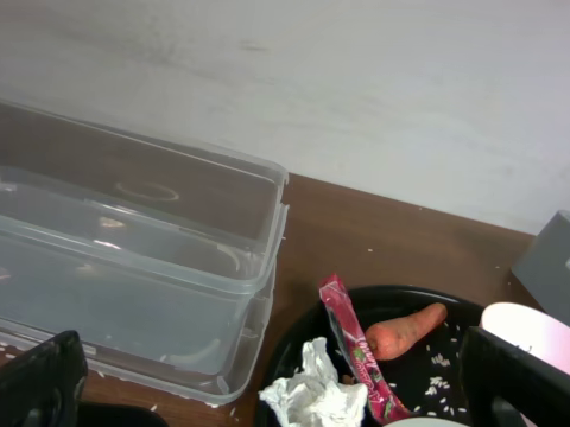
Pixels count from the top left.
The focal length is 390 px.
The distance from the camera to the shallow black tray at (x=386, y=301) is 388 millimeters.
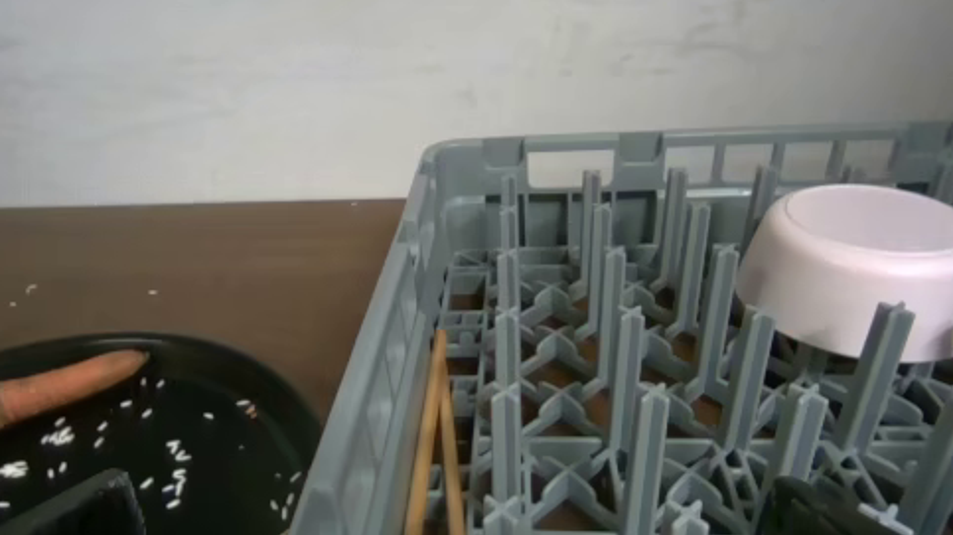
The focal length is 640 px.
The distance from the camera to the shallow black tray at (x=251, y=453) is 343 millimeters.
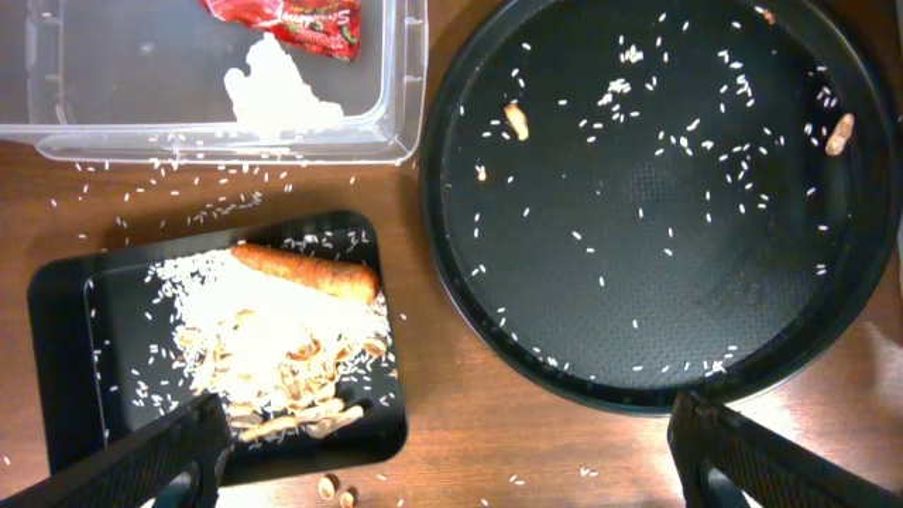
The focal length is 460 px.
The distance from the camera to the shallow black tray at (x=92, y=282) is 378 millimeters.
